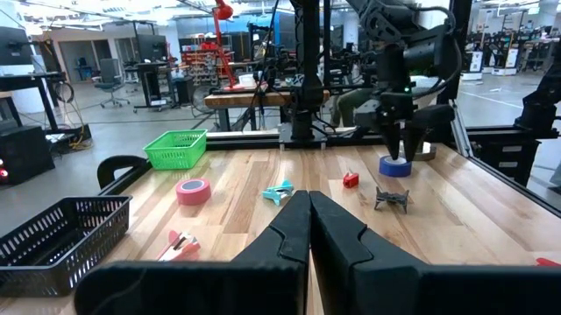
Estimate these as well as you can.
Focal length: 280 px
Between the spot at [521, 17] and the spot at [529, 231], the one closer to the camera is the spot at [529, 231].
The camera sees the spot at [73, 166] at a depth of 294.4 cm.
Taking depth into account, the spot at [521, 17] and the spot at [529, 231] are 523.4 cm apart.
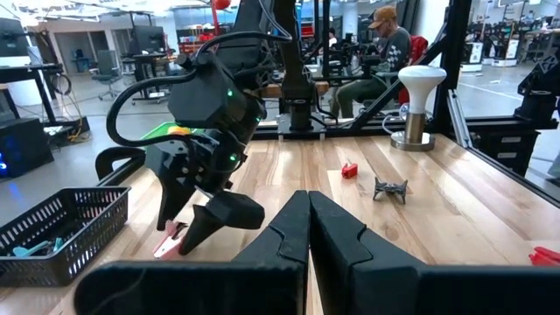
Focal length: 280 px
Between the spot at [480, 250] and the spot at [11, 179], the one closer to the camera is the spot at [480, 250].
The camera sees the spot at [472, 196] at a depth of 45.9 cm.
Taking depth into account, the spot at [472, 196] and the spot at [480, 250] are 14.6 cm apart.
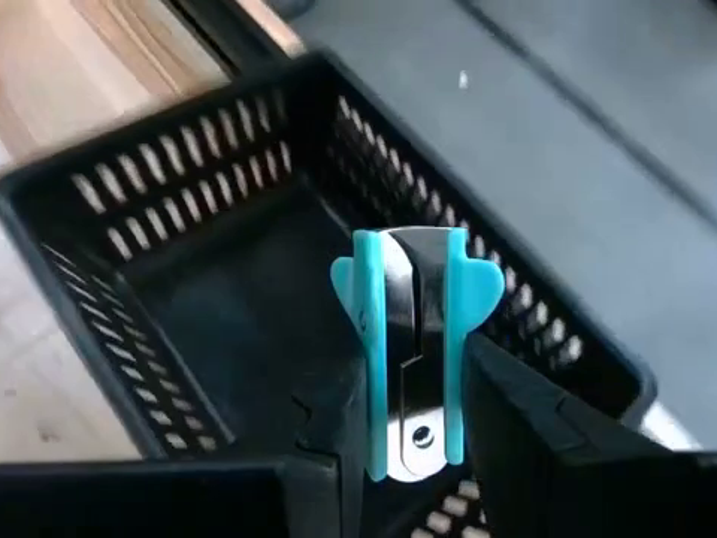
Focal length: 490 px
Between the spot at [681, 30] and the spot at [362, 398], the one closer to the camera is the spot at [362, 398].
The camera sees the spot at [477, 389] at a depth of 8.5 cm.
Taking depth into account, the spot at [393, 126] and the spot at [362, 398] are 9.5 cm apart.
